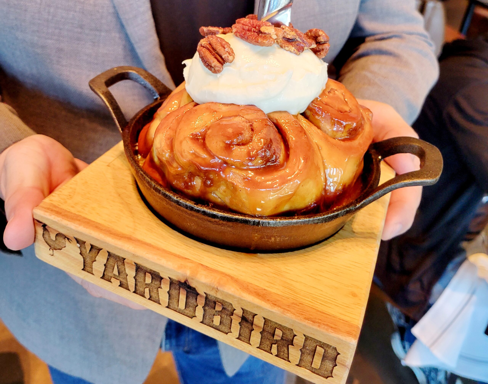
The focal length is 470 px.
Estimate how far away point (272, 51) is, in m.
0.297
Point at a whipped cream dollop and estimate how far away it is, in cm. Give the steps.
Pixel: (259, 78)
Opposite edges: (183, 75), (326, 79)
Size in the image = sqrt((326 - 183)^2 + (79 - 75)^2) = 143 px
True size: about 9.1 cm
Depth = focal length * true size / size in the image = 470 * 9.1 / 143 = 29.9 cm
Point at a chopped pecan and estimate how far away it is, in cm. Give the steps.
Pixel: (253, 31)
Opposite edges: (234, 24), (274, 41)
Size in the image = sqrt((274 - 234)^2 + (41 - 24)^2) = 43 px
True size: about 2.8 cm
Depth = focal length * true size / size in the image = 470 * 2.8 / 43 = 30.6 cm
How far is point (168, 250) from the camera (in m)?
0.294
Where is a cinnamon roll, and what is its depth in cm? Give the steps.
Pixel: (260, 152)
Opposite edges: (141, 152), (365, 150)
Size in the image = sqrt((365 - 141)^2 + (152 - 150)^2) = 224 px
True size: about 13.8 cm
Depth = focal length * true size / size in the image = 470 * 13.8 / 224 = 29.0 cm
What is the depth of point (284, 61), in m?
0.295
